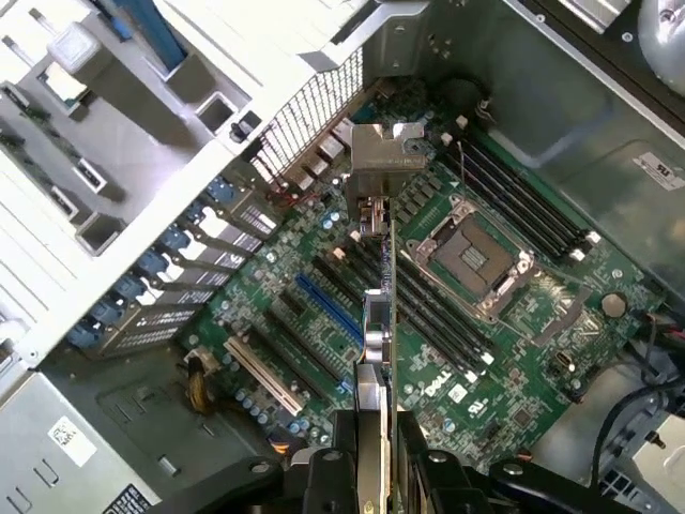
Find the distance between the surface at (320, 135) and the camera.
A. 34 centimetres
B. 49 centimetres
=> A
Is it the motherboard at (514, 354) or the surface at (673, 207) that's closer to the camera?
A. the surface at (673, 207)
B. the motherboard at (514, 354)
=> A
Report the depth value at the surface at (270, 255).
A. 7 centimetres
B. 38 centimetres
C. 22 centimetres
D. 12 centimetres
=> B
Tell me the distance from the viewpoint to the surface at (123, 425).
A. 13 centimetres
B. 7 centimetres
C. 24 centimetres
=> C
In this picture, how far from the camera is the surface at (489, 241)?
A. 66 centimetres
B. 36 centimetres
=> B
What's the camera's distance to the surface at (439, 242)?
A. 288 centimetres
B. 37 centimetres
C. 145 centimetres
D. 73 centimetres
=> B
